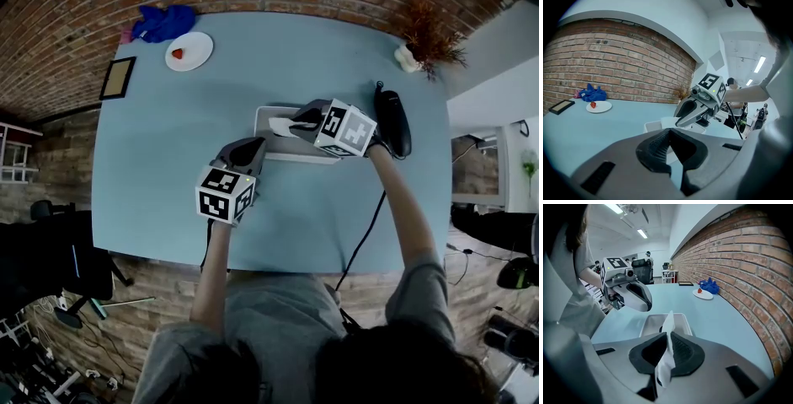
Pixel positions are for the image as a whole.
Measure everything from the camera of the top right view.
Would pixel (689,109) be more than 100 mm from the camera in this shot? (Y/N)
Y

If you stretched a string from pixel (716,58) straight to pixel (653,69), how long would it be? I need it in mm. A rough figure will do. Tell me briefly.
Just about 901 mm.

Pixel (653,69) is how far from the camera? I need it in mm. A rough figure will do. Tell me briefly.
500 mm or so.

Determine the additional camera distance of pixel (651,63) over pixel (716,133). I need it in mm. A rough figure will do. Tell me briefly.
About 192 mm.

Measure pixel (679,85) to pixel (649,117), straight line. I need it in mm. A rough figure will do. Tell me briefly.
I get 563 mm.

